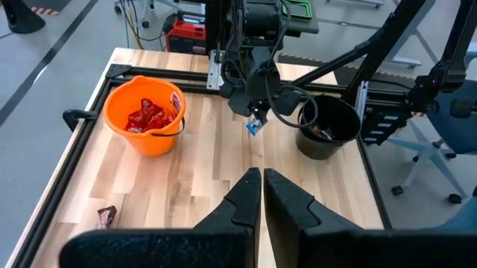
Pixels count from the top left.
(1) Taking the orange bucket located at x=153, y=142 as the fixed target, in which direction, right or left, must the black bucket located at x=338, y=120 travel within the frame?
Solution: left
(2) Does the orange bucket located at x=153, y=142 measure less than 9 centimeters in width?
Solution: No.
